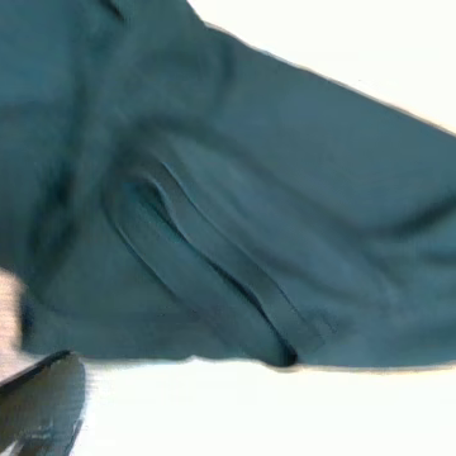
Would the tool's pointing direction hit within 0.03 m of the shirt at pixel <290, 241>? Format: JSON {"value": false}
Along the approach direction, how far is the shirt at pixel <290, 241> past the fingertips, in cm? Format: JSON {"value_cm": 15.9}
